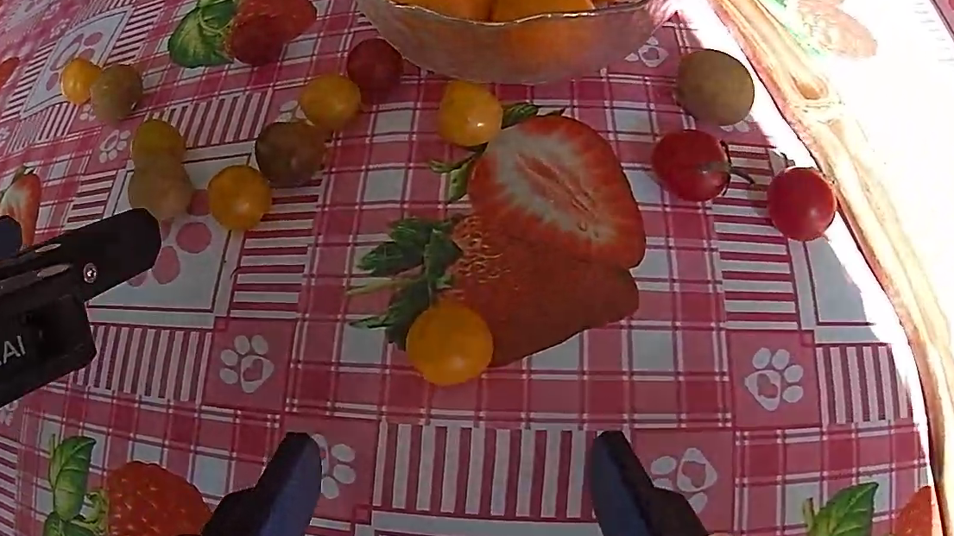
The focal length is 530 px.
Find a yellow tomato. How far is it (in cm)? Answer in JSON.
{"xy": [449, 343], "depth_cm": 12.9}
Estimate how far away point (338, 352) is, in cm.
14.9
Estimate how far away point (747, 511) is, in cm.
11.9
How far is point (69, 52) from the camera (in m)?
0.23
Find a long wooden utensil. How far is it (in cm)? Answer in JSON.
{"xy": [889, 238], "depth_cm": 12.6}
